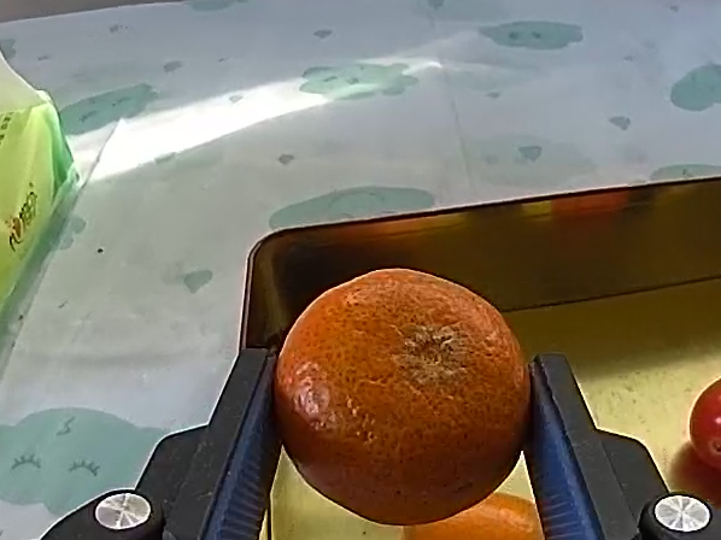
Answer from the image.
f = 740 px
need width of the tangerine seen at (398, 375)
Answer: 1.5 in.
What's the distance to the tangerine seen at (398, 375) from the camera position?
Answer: 4.0 in.
